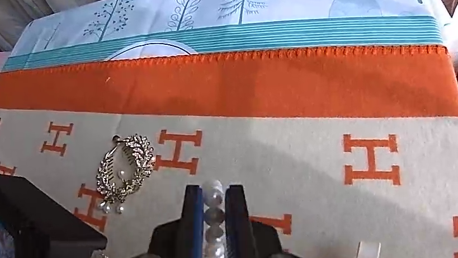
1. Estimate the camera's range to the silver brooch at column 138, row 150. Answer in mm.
335 mm from the camera.
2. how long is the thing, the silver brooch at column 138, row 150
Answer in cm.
8.7 cm.
